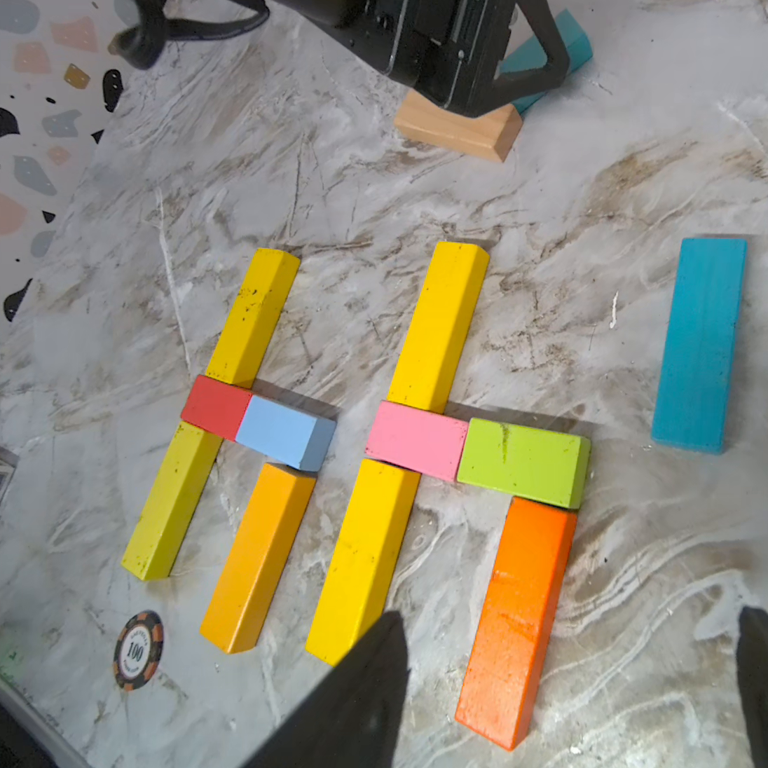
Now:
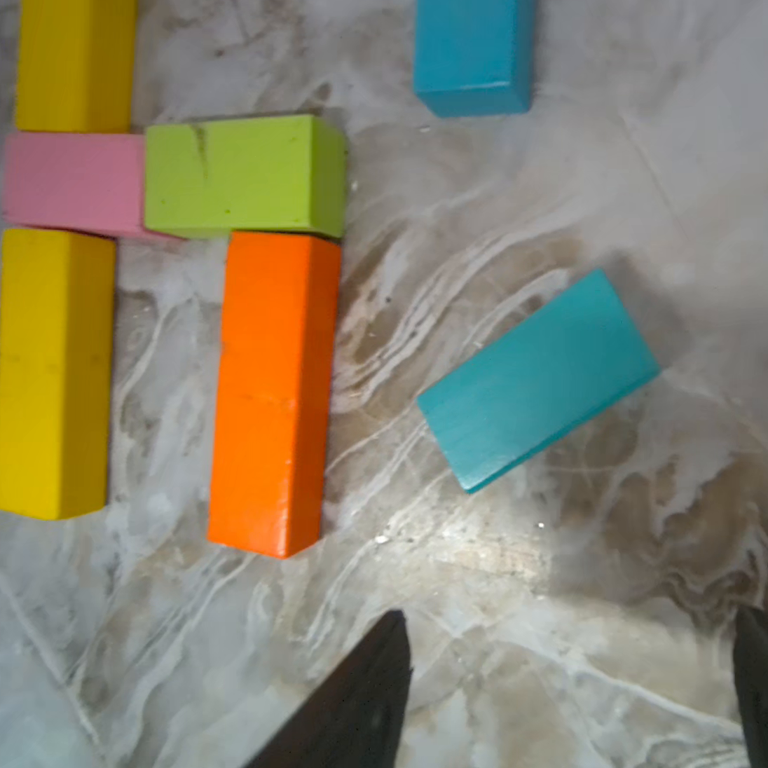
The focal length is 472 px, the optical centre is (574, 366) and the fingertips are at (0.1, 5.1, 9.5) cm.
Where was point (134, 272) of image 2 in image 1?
[428, 496]
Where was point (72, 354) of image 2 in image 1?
[384, 551]
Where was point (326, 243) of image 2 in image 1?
[572, 515]
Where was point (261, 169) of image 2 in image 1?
[542, 464]
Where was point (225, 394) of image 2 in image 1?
[488, 610]
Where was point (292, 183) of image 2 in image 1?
[561, 477]
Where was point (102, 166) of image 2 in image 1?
[437, 435]
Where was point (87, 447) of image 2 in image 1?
[372, 616]
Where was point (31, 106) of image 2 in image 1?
[399, 389]
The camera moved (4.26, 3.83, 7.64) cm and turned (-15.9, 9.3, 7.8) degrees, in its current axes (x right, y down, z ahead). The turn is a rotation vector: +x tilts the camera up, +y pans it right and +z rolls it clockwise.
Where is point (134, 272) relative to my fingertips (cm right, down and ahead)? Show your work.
Match in image 1: (428, 496)
Lens distortion: small
Corrected for the turn = (428, 496) rotated by (15.9, -9.3, -7.8) degrees = (358, 390)
Disparity in x = 358 - 134 = 224 px
Pixels from centre = 358 - 574 = -216 px
Depth = (focal length × move right - pixels from centre × move ahead) / disparity = (472 × 4.26 - (-216) × 7.64) / 224 = (2010.72 - (-1650.24)) / 224 = 3660.96 / 224 = 16.3 cm
Right of the camera ≈ -15.2 cm
Down from the camera ≈ -3.0 cm
From the fingertips = (right, down, depth) - fingertips = (-15.2, -3.0, 16.3) - (0.1, 5.1, 9.5) = (-15.3, -8.1, 6.8) cm
Between the fingers? no
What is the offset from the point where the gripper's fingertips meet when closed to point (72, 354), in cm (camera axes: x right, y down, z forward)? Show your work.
Match in image 1: (384, 551)
Lens distortion: small
Corrected for the turn = (384, 551) rotated by (15.9, -9.3, -7.8) degrees = (326, 448)
Disparity in x = 326 - 72 = 254 px
Pixels from centre = 326 - 574 = -248 px
Depth = (focal length × move right - pixels from centre × move ahead) / disparity = (472 × 4.26 - (-248) × 7.64) / 254 = (2010.72 - (-1894.72)) / 254 = 3905.44 / 254 = 15.4 cm
Right of the camera = (x - centre x) × depth / focal length = (72 - 574) × 15.4 / 472 = -16.4 cm
Down from the camera = (y - centre y) × depth / focal length = (354 - 366) × 15.4 / 472 = -0.4 cm
From the fingertips = (right, down, depth) - fingertips = (-16.4, -0.4, 15.4) - (0.1, 5.1, 9.5) = (-16.5, -5.5, 5.9) cm
Between the fingers? no
